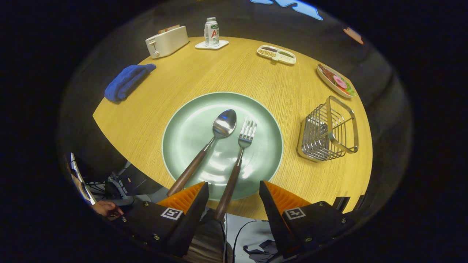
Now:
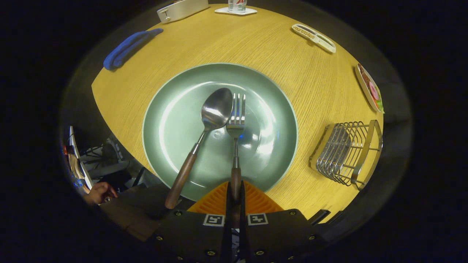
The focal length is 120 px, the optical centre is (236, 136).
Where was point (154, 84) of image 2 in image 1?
[162, 114]
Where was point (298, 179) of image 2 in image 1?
[295, 169]
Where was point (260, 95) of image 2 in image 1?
[243, 111]
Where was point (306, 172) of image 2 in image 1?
[299, 161]
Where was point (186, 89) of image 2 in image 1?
[192, 115]
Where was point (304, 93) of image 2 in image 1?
[275, 103]
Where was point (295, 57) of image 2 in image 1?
[263, 79]
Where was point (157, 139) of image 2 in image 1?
[173, 153]
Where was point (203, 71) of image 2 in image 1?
[201, 100]
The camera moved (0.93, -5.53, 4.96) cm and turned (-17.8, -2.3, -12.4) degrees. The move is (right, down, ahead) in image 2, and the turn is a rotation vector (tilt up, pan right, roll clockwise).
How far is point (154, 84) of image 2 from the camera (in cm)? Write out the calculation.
Same point in image 1: (162, 114)
Lens distortion: too large to triangulate
Depth by eye ≈ 15.8 cm
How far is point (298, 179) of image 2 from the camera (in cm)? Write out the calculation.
Same point in image 1: (295, 169)
Lens distortion: too large to triangulate
Depth by eye ≈ 16.4 cm
